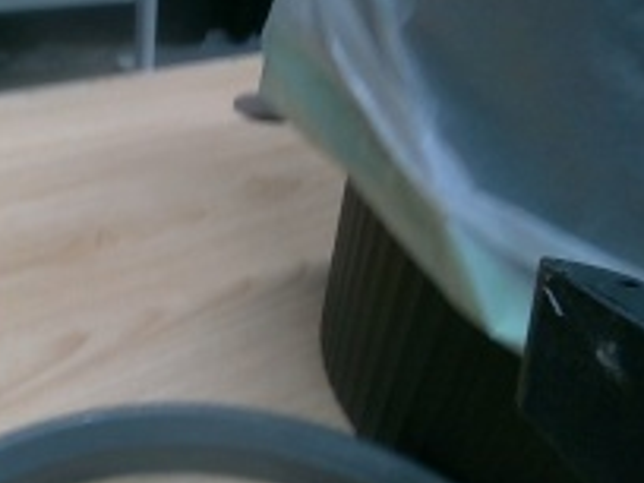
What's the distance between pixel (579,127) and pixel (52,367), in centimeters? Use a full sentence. The actual distance between pixel (579,127) and pixel (52,367) is close to 20.0 cm.
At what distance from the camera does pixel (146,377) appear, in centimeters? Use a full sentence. Pixel (146,377) lies at roughly 26.0 cm from the camera.
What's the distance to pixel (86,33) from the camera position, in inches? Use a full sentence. From the viewpoint of this photo, pixel (86,33) is 81.2 in away.
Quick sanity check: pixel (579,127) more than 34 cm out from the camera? no
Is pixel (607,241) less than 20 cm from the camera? yes
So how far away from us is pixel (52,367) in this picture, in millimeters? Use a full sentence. In this image, the depth of pixel (52,367) is roughly 252 mm.
